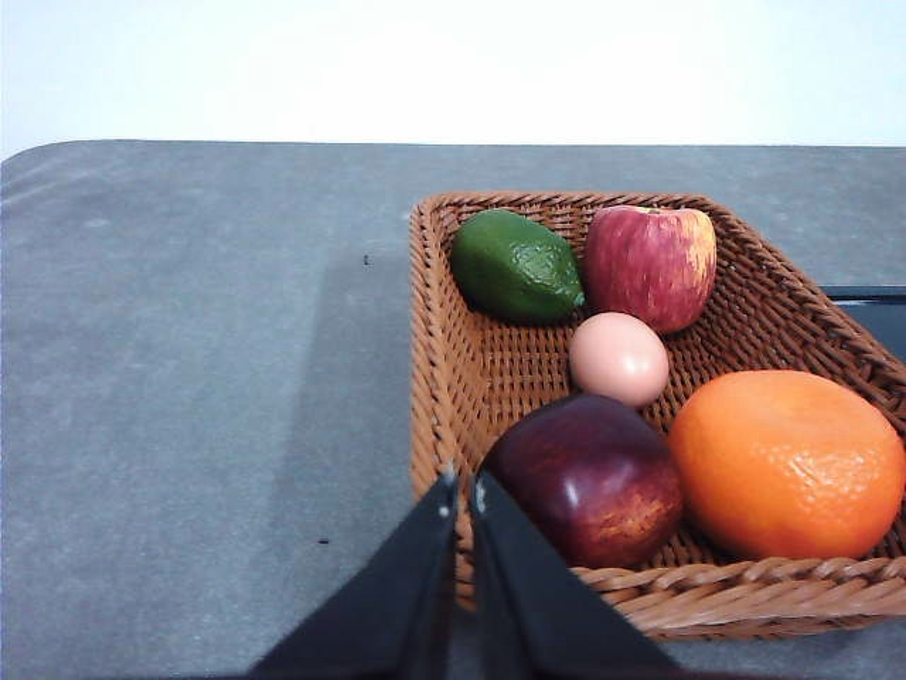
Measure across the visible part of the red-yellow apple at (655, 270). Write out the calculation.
Real span ~ 6.8 cm
Edges: (584, 267), (715, 274)
Apparent span = sqrt((715 - 584)**2 + (274 - 267)**2) = 131 px
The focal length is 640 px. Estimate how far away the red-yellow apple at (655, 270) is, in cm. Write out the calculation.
Distance from the camera = focal length * real span / apparent span = 640 * 6.8 / 131 = 33.2 cm
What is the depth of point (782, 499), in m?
0.202
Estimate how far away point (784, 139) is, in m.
0.727
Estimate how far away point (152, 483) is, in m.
0.278
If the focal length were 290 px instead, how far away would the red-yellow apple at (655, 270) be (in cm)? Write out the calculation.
Distance from the camera = focal length * real span / apparent span = 290 * 6.8 / 131 = 15.1 cm
